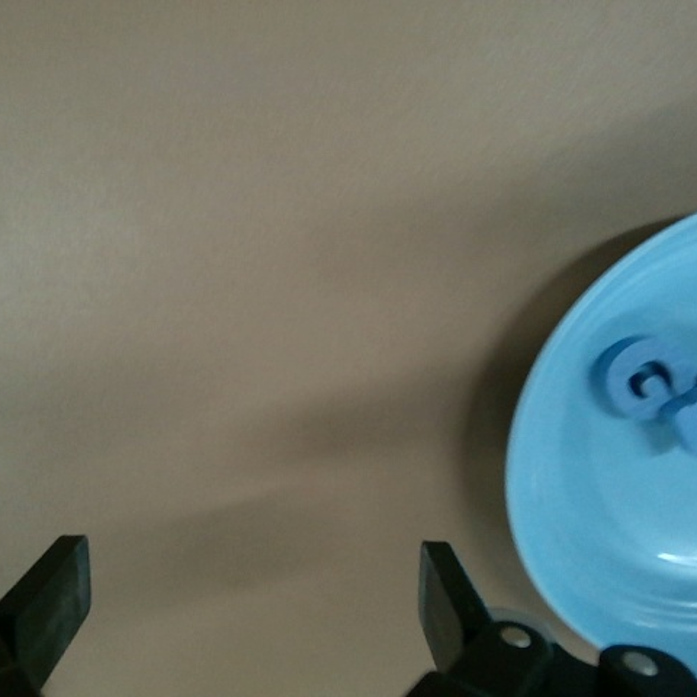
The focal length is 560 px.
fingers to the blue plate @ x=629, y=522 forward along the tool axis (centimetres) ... 7
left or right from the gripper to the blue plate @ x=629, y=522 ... right
